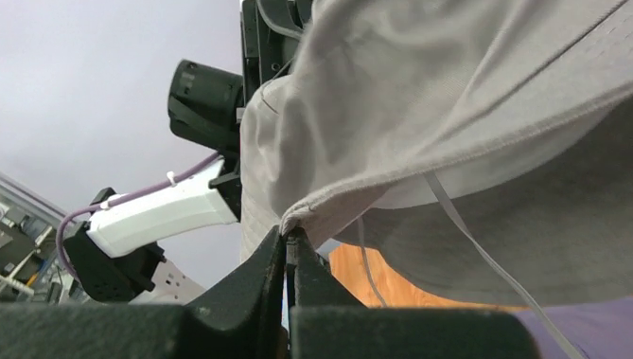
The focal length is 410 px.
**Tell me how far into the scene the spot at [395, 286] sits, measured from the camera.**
Looks like 27.1 inches.

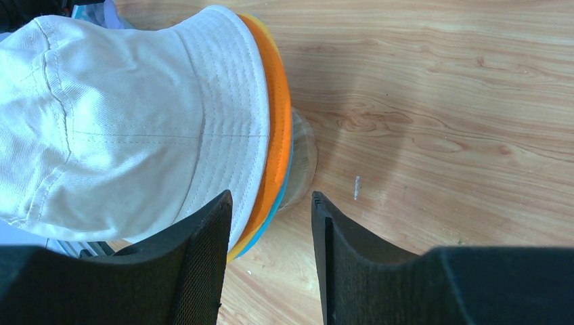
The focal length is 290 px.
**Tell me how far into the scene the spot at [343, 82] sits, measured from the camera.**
Looks like 13.4 inches.

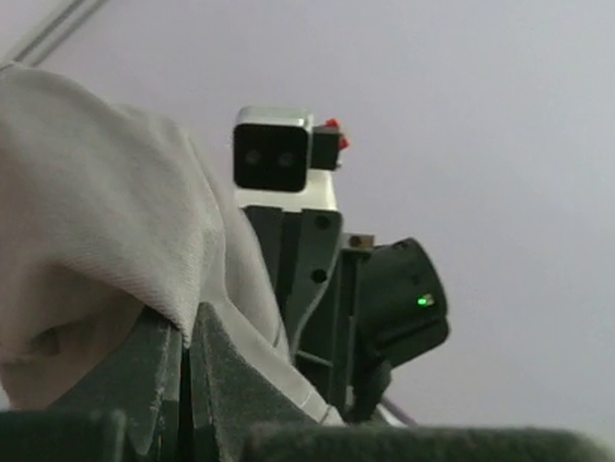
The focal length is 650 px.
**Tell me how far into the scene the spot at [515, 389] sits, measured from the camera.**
Looks like 34.5 inches.

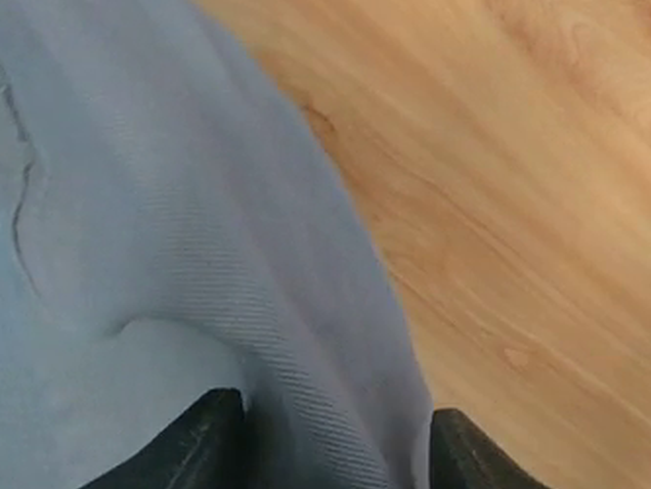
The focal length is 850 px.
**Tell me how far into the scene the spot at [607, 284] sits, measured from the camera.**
Looks like 11.8 inches.

